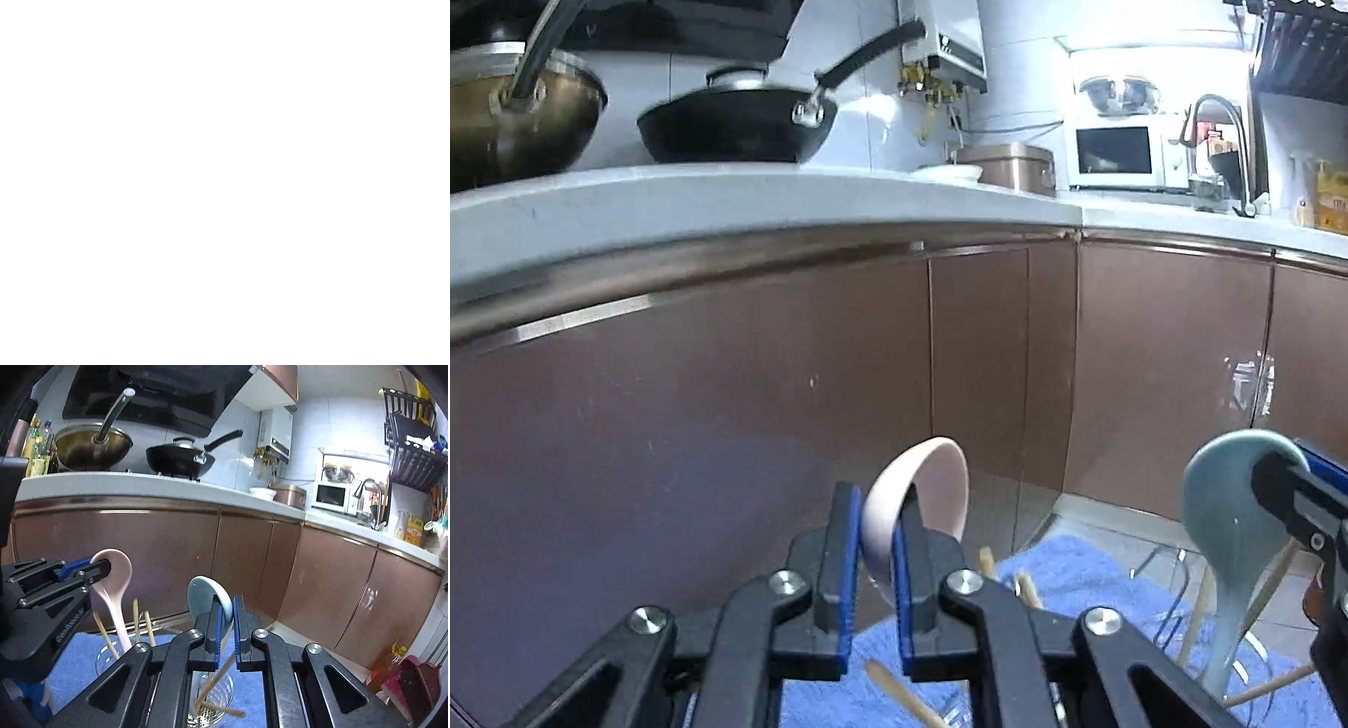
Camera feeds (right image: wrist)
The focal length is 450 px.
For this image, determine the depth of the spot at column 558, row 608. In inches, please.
7.8 in
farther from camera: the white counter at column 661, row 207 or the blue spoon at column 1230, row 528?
The white counter
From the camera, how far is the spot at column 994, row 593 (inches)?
3.0 in
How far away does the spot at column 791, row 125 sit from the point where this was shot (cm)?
54.7 cm
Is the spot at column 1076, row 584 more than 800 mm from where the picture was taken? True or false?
False
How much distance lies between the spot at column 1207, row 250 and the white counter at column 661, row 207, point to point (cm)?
93.3 cm
